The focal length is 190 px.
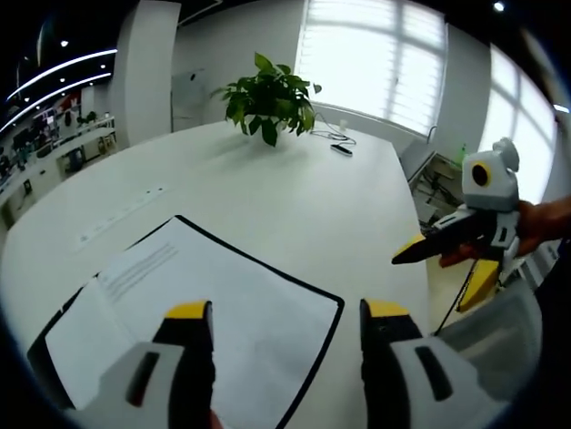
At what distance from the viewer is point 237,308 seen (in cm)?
19.4

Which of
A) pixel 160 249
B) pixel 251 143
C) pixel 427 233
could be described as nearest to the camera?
pixel 427 233

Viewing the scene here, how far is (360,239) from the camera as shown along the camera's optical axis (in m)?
0.335

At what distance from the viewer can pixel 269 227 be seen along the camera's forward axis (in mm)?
333

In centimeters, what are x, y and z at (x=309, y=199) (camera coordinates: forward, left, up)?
(42.6, -5.4, 3.3)

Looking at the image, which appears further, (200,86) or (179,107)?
(179,107)

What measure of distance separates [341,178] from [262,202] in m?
0.282

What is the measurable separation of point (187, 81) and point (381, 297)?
3.540 meters

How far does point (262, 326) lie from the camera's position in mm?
179

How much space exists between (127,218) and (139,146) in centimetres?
63.9

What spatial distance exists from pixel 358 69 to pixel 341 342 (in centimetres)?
238.2

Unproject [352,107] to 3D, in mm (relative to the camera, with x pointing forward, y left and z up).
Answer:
(1866, -769, 1236)

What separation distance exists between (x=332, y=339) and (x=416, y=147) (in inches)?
40.79

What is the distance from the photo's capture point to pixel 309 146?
2.687 feet

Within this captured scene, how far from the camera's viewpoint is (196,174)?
47.3cm

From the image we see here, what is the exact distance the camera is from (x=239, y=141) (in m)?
0.768

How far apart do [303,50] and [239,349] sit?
8.567 feet

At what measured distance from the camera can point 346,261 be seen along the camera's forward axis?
11.28 inches

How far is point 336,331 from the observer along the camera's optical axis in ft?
0.625

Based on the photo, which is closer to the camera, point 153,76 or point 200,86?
point 153,76

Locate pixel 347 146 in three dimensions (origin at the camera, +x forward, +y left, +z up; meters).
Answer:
(0.944, -0.333, 0.365)

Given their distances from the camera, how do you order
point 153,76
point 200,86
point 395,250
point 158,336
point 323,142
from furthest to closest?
1. point 200,86
2. point 153,76
3. point 323,142
4. point 395,250
5. point 158,336
